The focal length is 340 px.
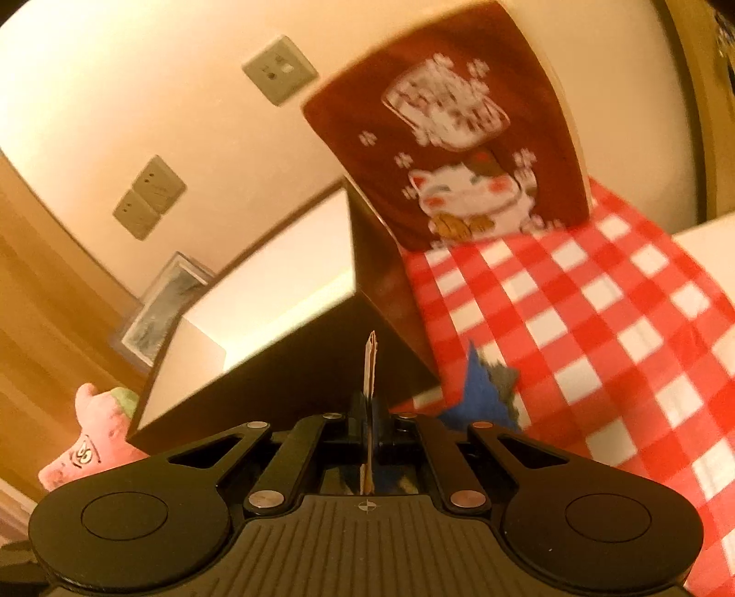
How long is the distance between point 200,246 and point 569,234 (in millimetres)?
603

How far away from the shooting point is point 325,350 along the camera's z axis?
0.763 ft

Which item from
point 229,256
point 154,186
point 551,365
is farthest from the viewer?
point 229,256

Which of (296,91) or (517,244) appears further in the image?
(296,91)

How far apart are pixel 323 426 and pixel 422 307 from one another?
0.27 meters

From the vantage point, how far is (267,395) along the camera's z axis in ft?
0.85

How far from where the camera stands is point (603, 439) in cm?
16.6

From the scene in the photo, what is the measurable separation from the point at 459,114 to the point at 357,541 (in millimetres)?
291

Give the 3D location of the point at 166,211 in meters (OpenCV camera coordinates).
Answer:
(-0.372, -0.198, 0.538)

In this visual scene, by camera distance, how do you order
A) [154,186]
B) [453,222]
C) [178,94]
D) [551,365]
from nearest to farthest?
[551,365] < [453,222] < [178,94] < [154,186]

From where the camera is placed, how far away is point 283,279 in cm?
47.4

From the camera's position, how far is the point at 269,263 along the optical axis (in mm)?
455

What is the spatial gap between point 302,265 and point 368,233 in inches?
6.92

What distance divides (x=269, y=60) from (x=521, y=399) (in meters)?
0.53

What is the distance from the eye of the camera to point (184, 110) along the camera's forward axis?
0.43 metres

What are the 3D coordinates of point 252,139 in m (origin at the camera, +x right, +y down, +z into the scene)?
(-0.182, -0.285, 0.475)

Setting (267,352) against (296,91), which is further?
(296,91)

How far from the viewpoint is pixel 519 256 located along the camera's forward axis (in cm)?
30.3

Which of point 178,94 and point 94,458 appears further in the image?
point 178,94

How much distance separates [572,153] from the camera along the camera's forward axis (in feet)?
0.72

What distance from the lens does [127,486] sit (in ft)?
0.17

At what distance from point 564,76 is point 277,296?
0.60 meters

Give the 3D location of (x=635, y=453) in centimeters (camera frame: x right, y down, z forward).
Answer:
(16.0, 8.1, 14.6)
